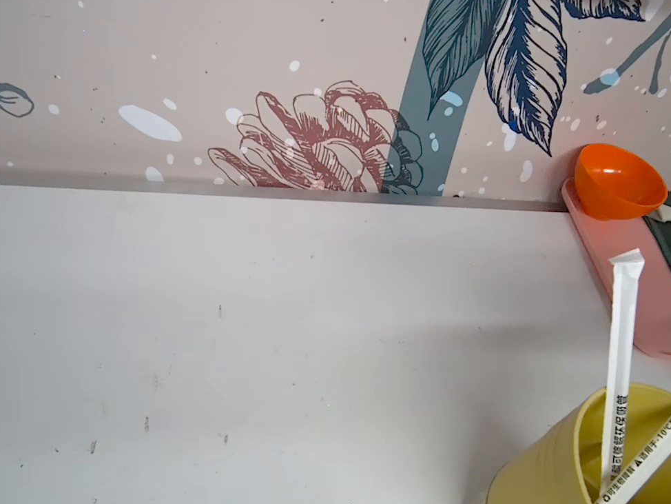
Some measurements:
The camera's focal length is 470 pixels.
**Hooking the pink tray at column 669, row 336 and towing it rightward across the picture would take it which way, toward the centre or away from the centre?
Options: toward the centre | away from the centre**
away from the centre

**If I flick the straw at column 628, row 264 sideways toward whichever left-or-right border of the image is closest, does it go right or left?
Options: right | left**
right

